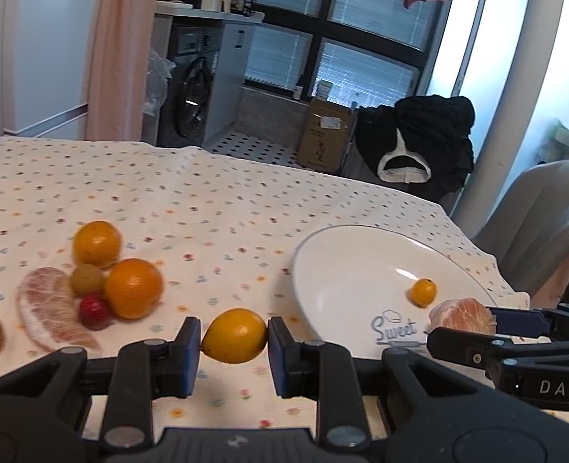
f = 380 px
The point at [265, 153] is how far from the point at [342, 316]?
a) 239.9 cm
b) 96.3 cm
c) 61.0 cm
d) 152.0 cm
a
The point at [342, 316]: less than 48 cm from camera?
a) Yes
b) No
a
Give me the range from the camera to the point at [178, 252].
a) 70.2 cm
b) 46.8 cm
c) 105.4 cm
d) 31.2 cm
d
Where along the depth axis is the point at [74, 69], counting from the camera?
a) 90.1 cm
b) 49.5 cm
a
